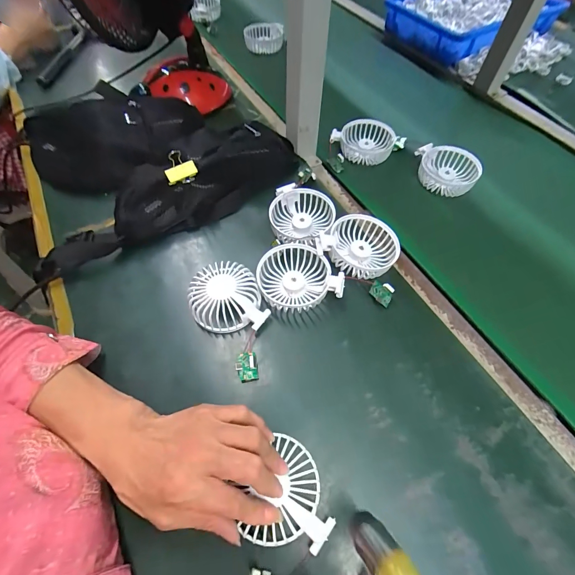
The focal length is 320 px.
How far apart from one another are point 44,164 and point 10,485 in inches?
20.02

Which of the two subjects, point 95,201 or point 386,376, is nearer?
point 386,376

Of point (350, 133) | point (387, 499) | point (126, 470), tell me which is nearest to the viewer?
point (126, 470)

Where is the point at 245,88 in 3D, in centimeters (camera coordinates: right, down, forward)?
(-8.7, -41.0, 66.3)

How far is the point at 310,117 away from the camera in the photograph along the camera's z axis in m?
0.461

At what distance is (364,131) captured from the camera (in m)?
0.555

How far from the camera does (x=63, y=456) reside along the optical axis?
25.2 cm

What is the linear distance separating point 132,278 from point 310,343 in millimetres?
257

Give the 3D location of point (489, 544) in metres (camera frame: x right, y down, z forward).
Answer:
(0.177, 0.225, 0.281)

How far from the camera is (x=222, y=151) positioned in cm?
46.8

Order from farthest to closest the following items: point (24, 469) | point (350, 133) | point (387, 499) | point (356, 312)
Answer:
point (350, 133) > point (356, 312) > point (387, 499) > point (24, 469)

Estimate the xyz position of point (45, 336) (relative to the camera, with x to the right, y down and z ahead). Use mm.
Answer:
(-240, 48, 318)

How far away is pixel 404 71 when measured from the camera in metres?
0.802

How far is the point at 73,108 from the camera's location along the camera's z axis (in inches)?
19.01

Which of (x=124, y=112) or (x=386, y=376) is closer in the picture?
(x=386, y=376)

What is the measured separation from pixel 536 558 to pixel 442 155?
0.508 metres

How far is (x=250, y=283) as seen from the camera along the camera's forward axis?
1.253 feet

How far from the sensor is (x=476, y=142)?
661 millimetres

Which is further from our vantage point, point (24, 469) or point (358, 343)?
point (358, 343)

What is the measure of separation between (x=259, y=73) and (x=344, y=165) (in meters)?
0.480

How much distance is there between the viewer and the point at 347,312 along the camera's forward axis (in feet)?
1.280

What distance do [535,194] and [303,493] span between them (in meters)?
0.627

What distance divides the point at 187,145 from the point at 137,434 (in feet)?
1.299
